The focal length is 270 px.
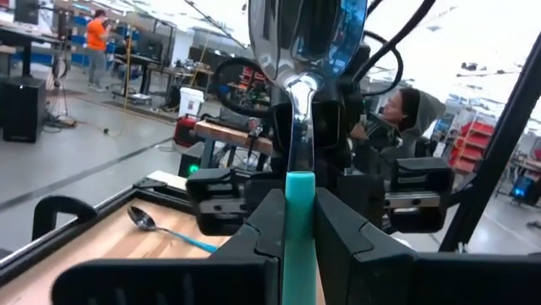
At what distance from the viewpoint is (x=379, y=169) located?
1.742m

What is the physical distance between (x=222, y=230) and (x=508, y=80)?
5783 millimetres

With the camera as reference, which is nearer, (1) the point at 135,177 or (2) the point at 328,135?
(2) the point at 328,135

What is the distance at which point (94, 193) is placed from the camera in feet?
7.217

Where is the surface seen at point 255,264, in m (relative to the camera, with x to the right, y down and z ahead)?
(-0.002, 0.014, 0.035)

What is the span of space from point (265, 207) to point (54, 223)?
567mm

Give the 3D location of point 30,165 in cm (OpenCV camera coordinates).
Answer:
(-209.9, 9.5, 234.4)

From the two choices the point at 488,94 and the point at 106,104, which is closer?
the point at 488,94

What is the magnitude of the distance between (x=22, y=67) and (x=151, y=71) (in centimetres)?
188.6

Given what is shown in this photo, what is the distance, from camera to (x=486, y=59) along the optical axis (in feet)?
14.237

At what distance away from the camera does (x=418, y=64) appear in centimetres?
458.1

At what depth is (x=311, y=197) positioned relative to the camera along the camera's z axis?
10.1 centimetres

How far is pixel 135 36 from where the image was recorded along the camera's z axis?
466.7cm

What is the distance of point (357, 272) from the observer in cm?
6.0

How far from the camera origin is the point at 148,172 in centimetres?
281.1

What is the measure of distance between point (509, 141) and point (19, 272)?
33.56 inches

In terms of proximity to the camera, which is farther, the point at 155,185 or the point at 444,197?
the point at 155,185

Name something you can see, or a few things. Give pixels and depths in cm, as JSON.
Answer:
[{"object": "teal handle", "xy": [297, 229], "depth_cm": 10.0}]
